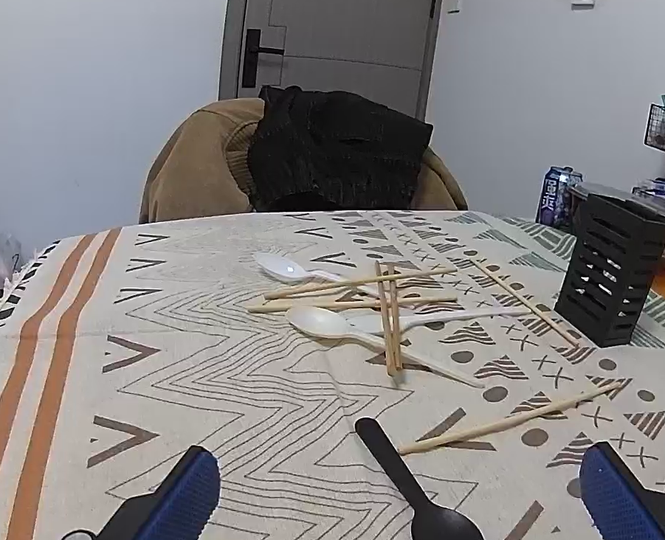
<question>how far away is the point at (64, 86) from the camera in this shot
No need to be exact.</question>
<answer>Estimated at 55 in.</answer>
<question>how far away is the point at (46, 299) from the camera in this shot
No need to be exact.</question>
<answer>Estimated at 14 in.</answer>
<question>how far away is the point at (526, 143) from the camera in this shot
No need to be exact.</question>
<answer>Estimated at 53 in.</answer>
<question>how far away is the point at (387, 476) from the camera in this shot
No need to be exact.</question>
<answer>Estimated at 9 in.</answer>
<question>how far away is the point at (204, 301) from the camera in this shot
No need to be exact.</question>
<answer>Estimated at 14 in.</answer>
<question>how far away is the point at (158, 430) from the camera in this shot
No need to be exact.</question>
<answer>Estimated at 9 in.</answer>
